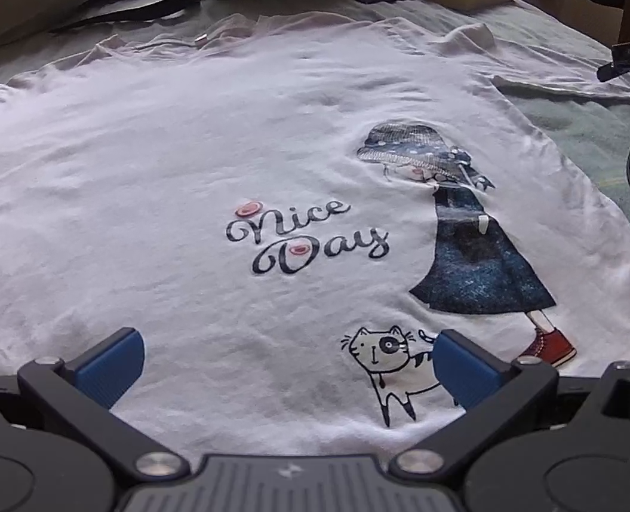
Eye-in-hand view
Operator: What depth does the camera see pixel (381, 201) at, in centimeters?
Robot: 23.2 cm
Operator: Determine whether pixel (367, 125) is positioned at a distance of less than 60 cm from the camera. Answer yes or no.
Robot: yes
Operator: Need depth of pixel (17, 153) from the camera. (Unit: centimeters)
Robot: 26.2 cm
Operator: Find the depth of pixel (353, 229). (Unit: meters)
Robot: 0.219 m
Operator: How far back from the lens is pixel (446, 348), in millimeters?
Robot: 130 mm
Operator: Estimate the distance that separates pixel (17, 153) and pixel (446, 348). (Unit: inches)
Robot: 11.9 in
